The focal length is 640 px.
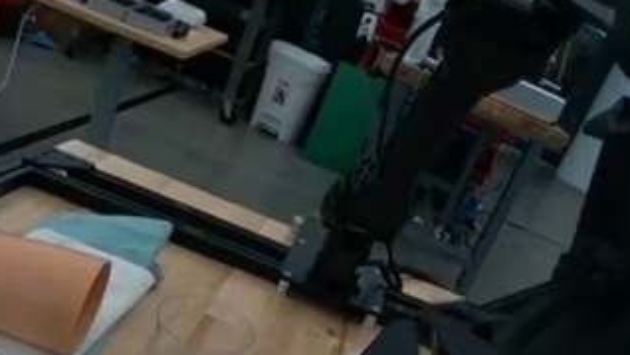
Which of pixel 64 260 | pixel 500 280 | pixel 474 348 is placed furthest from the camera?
pixel 500 280

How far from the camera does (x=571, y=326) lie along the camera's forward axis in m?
0.28

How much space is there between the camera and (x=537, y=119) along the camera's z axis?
2.52 m

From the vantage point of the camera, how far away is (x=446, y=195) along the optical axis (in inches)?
146.33

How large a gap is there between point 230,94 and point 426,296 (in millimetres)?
4538

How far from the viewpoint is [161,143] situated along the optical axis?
3977 millimetres

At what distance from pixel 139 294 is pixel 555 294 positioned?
0.40m

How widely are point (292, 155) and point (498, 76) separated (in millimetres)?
4367

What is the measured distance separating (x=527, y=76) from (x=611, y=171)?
25.6 cm

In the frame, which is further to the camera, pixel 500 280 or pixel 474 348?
pixel 500 280

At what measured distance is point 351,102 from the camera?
181.51 inches

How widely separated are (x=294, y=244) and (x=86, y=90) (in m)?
3.92

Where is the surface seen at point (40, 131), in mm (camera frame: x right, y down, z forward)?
(-1380, -220, 3427)

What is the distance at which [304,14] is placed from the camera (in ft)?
17.88

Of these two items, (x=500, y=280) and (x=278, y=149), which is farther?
(x=278, y=149)

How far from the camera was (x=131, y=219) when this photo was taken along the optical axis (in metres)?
0.68

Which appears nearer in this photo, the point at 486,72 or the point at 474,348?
the point at 474,348

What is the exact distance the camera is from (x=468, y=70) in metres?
0.53

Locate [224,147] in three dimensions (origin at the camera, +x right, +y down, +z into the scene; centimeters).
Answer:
(-58.4, -18.5, 436.7)

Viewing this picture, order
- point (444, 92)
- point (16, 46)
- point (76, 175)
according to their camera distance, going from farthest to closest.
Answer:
point (16, 46) > point (76, 175) > point (444, 92)

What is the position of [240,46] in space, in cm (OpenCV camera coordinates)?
(-56.6, -101.0, 524.4)

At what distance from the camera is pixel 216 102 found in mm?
5418

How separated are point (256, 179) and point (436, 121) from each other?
3.43 meters
